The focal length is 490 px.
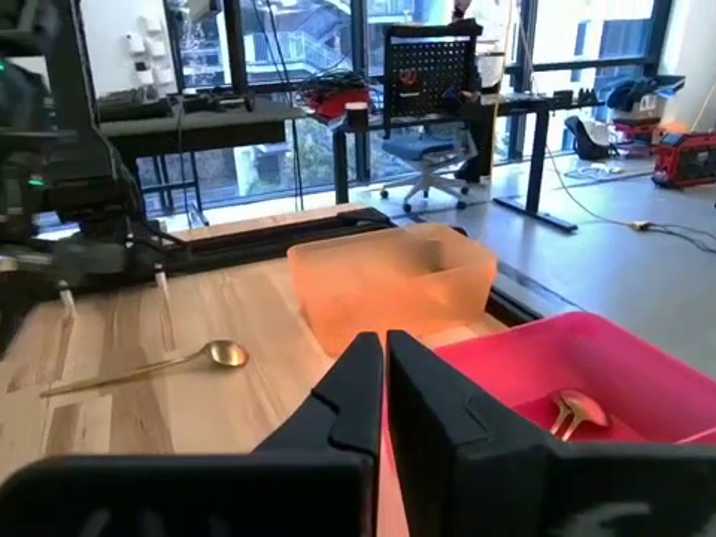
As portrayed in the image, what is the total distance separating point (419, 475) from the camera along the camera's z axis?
0.242ft

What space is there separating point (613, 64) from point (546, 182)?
1.593m

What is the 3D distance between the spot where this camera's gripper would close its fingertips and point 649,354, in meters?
0.289

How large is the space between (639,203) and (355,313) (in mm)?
3623

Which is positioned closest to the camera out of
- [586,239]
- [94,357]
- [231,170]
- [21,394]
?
[21,394]

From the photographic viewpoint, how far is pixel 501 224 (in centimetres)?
322.1

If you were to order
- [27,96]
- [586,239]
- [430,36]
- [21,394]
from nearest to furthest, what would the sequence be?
[27,96]
[21,394]
[430,36]
[586,239]

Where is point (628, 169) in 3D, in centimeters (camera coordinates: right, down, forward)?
(226.3, -83.1, 415.5)

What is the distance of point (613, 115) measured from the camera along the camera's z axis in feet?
14.931

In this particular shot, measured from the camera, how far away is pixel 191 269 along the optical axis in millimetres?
618

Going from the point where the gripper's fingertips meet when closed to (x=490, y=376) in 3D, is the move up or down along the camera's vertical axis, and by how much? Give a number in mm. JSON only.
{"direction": "down", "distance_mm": 60}

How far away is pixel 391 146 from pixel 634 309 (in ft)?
6.103

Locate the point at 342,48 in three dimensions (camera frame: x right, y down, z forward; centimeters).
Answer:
(-11.1, -151.3, 332.9)

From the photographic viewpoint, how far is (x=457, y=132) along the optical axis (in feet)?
10.893

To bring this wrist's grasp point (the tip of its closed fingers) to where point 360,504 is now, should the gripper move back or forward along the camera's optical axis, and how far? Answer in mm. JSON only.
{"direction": "back", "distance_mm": 74}

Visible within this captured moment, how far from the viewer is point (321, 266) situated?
0.532 m

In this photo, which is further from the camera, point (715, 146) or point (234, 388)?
point (715, 146)

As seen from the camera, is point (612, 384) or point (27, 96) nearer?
point (27, 96)

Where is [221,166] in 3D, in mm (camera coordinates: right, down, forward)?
(-980, -731, 3432)

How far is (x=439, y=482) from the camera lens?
65 mm

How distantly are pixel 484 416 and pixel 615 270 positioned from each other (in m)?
2.795

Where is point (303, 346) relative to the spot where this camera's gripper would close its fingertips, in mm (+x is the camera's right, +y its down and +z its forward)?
(-57, 56, 350)

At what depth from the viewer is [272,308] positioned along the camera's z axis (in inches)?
20.81

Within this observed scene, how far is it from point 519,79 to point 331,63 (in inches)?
70.15

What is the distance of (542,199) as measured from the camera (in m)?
3.589

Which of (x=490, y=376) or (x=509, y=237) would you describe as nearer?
(x=490, y=376)

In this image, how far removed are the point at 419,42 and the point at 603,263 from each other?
148.6 centimetres
